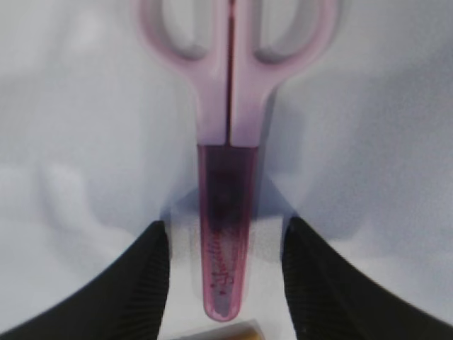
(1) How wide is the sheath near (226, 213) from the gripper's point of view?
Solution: 1.6 centimeters
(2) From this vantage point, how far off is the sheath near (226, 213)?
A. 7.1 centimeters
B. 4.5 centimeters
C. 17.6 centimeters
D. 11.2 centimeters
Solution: D
